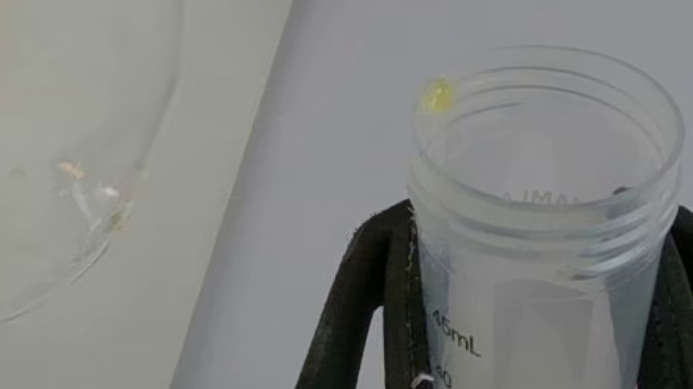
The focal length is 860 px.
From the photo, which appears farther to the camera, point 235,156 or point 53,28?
point 235,156

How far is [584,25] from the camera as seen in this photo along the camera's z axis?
0.38m

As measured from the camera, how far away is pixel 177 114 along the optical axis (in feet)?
1.15

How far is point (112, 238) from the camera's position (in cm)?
32.8

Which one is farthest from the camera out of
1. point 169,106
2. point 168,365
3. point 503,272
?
point 168,365

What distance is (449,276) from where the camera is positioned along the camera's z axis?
0.15 meters

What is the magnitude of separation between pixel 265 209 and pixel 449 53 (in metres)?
0.11

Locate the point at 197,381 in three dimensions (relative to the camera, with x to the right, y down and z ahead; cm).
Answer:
(-6.7, 8.6, 39.7)

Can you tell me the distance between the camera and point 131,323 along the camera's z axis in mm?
350

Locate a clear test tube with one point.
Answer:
[547,176]

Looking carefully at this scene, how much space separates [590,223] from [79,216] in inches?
8.51

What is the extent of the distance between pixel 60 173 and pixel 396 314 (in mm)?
180

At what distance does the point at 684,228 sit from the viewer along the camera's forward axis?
0.506ft

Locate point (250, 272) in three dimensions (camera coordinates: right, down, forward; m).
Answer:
(-0.043, 0.036, 0.402)

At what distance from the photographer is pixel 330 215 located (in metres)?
0.40

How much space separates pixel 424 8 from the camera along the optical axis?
40.8 cm

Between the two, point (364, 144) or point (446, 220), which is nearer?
point (446, 220)

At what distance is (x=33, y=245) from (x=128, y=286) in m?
0.06
